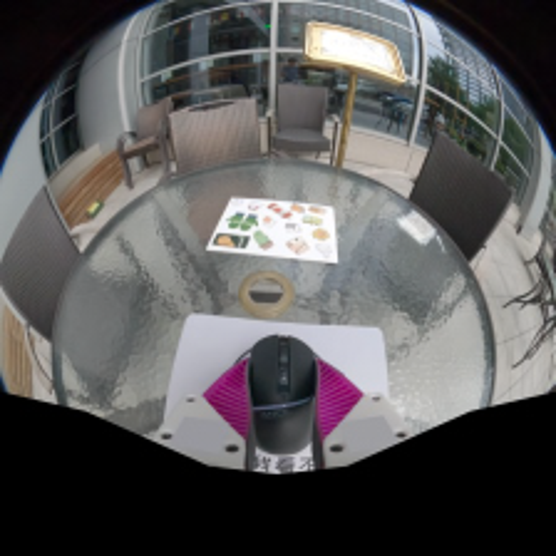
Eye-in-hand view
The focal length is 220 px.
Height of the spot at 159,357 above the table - 0.0 cm
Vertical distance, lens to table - 26.0 cm
